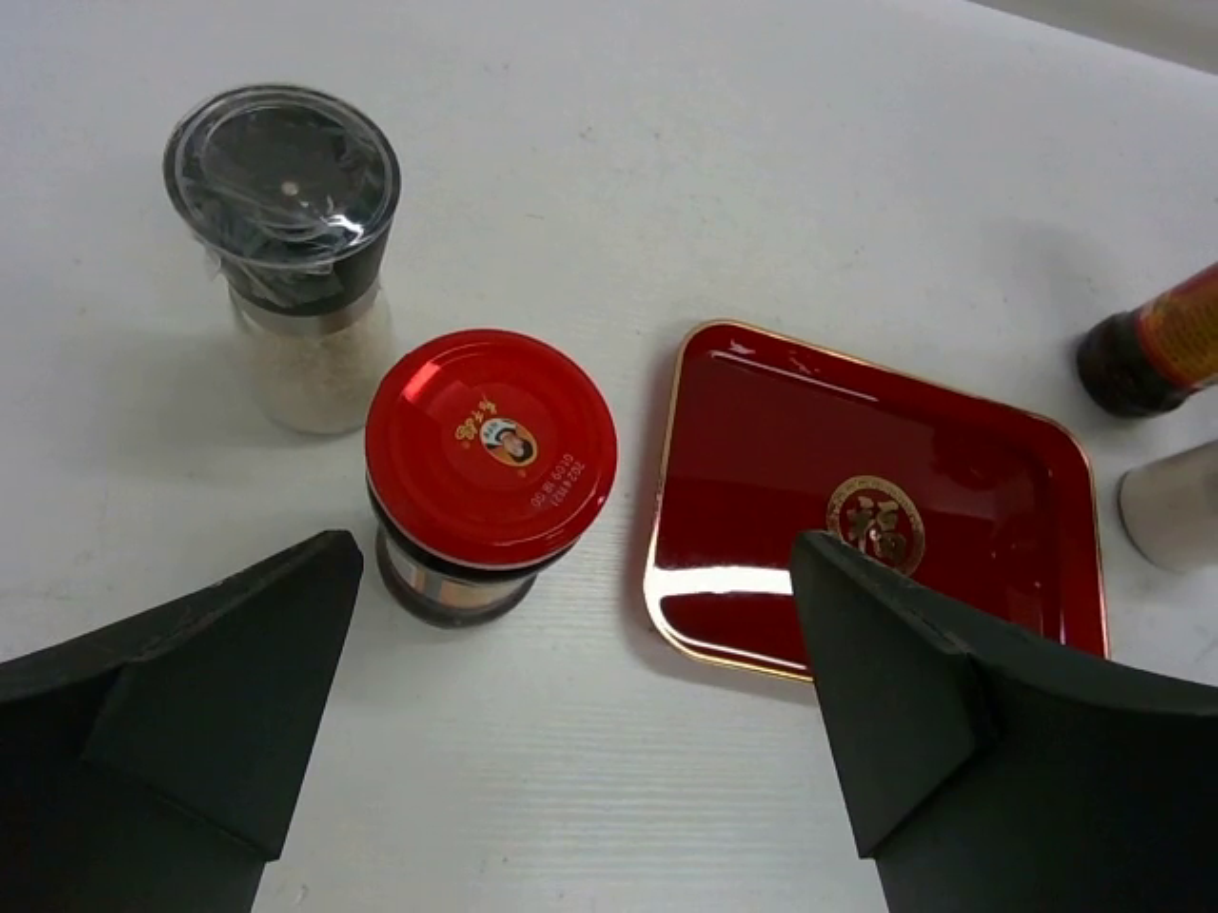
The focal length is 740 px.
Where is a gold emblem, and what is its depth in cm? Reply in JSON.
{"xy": [872, 514], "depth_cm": 37.2}
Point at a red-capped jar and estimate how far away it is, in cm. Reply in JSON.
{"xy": [488, 438], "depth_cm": 19.0}
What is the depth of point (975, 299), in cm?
44.5
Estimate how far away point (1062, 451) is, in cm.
40.2
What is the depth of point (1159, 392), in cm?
41.0
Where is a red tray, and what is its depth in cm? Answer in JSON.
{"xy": [962, 489], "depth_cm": 39.1}
